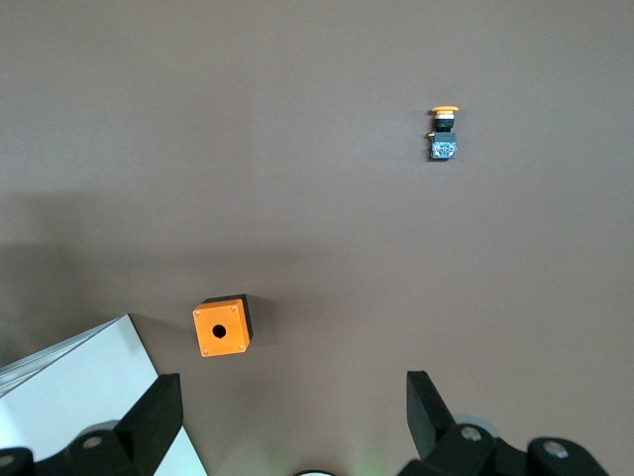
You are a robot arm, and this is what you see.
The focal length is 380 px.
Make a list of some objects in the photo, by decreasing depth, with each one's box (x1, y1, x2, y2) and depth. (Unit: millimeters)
orange and black box: [192, 295, 253, 357]; 593 mm
small blue toy figure: [428, 105, 459, 161]; 573 mm

